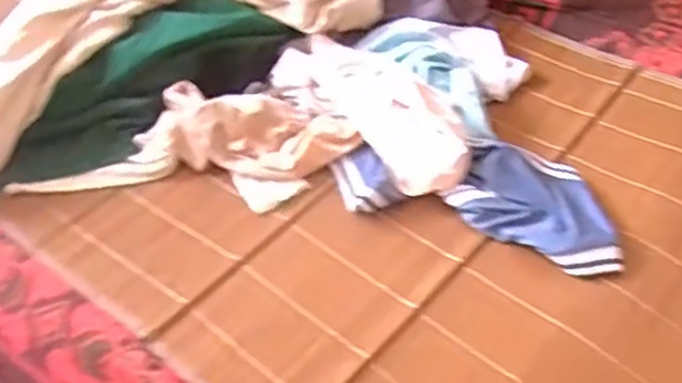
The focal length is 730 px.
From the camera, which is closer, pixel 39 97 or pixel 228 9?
pixel 39 97

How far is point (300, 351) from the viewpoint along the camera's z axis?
23.78 inches

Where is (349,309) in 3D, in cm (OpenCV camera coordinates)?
(0.7, 10.1, 62.8)

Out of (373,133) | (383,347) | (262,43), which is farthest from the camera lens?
(262,43)

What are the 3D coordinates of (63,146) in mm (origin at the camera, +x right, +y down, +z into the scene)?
(-289, -47, 774)

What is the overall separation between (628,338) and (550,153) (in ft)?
0.729

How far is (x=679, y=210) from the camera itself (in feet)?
2.196

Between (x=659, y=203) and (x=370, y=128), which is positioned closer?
(x=659, y=203)

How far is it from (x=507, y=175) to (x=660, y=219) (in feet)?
0.476

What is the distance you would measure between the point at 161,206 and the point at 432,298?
29.0cm

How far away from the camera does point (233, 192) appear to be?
740 millimetres

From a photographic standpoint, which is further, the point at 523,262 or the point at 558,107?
the point at 558,107

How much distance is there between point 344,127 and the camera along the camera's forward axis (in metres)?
0.765

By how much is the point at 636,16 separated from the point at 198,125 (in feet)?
1.657

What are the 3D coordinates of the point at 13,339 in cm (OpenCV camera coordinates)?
(-29.5, 13.3, 67.5)

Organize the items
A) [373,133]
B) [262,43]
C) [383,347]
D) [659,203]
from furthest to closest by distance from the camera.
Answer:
[262,43]
[373,133]
[659,203]
[383,347]

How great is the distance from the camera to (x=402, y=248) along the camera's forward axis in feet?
2.223

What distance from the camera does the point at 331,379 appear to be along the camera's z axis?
22.97 inches

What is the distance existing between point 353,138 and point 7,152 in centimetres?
35.1

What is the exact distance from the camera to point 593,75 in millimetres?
815

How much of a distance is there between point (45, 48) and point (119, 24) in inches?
3.31

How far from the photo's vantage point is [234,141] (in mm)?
744

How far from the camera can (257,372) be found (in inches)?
23.32
